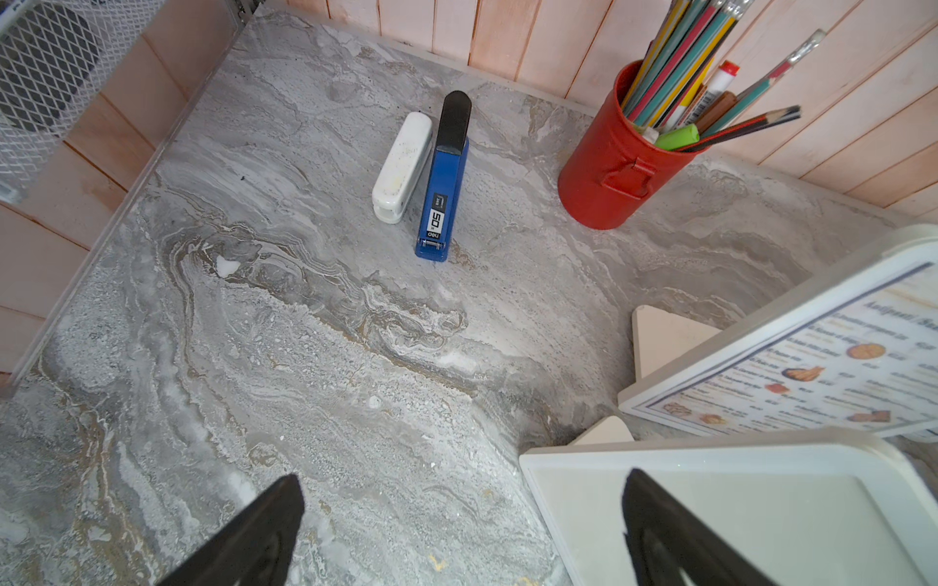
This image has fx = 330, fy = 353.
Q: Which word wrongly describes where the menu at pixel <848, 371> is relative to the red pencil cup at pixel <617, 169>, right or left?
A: Left.
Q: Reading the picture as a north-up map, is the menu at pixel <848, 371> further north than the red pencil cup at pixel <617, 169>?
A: No.
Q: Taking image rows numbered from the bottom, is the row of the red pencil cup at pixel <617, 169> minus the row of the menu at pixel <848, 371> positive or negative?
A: Positive.
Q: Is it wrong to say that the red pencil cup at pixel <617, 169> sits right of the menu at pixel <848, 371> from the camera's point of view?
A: Yes.
